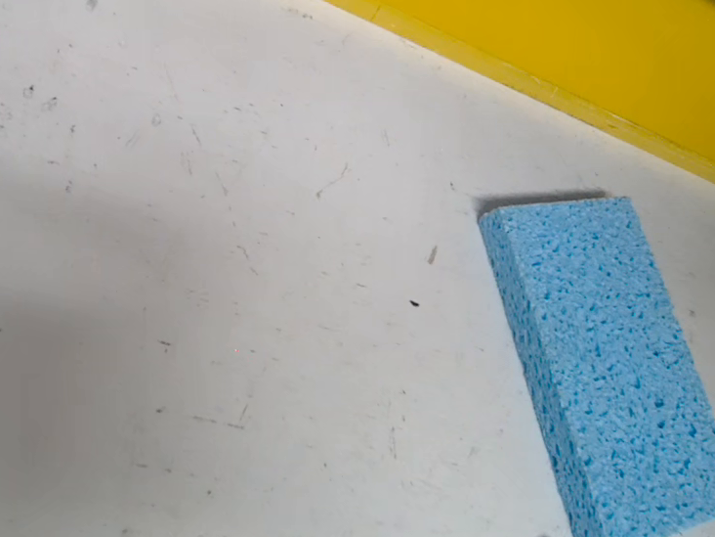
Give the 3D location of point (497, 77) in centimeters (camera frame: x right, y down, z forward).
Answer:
(6.1, -8.3, 30.9)

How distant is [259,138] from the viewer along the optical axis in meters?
0.242

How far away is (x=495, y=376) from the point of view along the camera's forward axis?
270 millimetres

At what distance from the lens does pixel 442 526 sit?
0.790 feet

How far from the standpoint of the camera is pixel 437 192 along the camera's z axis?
10.98 inches

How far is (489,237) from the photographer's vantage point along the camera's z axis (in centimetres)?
28.2

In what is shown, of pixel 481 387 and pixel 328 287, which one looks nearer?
pixel 328 287

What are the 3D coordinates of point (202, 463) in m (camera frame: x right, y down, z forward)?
(-0.049, 0.055, 0.203)

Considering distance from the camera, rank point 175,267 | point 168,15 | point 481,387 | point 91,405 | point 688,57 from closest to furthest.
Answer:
point 91,405, point 175,267, point 168,15, point 481,387, point 688,57

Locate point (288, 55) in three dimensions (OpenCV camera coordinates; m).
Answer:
(-0.029, -0.081, 0.258)

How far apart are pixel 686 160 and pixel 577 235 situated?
0.100 m

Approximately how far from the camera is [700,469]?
0.290 m

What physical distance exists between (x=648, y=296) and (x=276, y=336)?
0.540 feet

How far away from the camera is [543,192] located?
0.309 metres

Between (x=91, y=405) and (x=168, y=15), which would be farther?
(x=168, y=15)

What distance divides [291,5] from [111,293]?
0.137 metres

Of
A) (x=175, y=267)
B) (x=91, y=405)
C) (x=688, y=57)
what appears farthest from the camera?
(x=688, y=57)

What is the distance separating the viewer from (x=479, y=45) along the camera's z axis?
0.978ft

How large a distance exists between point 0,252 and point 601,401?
0.724 ft

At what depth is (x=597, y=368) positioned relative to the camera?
277 millimetres

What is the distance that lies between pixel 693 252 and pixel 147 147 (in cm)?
26.4

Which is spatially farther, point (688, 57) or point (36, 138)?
point (688, 57)
